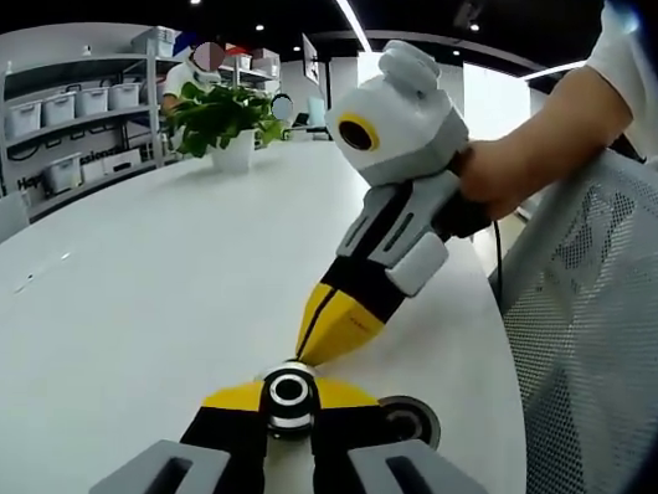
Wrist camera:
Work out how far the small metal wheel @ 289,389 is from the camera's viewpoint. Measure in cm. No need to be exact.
about 12 cm
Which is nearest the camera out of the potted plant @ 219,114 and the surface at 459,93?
the potted plant @ 219,114
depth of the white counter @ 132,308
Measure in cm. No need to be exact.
about 18 cm
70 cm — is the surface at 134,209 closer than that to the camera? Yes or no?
yes
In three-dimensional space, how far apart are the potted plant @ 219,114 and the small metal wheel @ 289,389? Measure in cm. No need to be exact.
about 74 cm
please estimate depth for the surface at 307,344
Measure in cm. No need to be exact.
about 14 cm
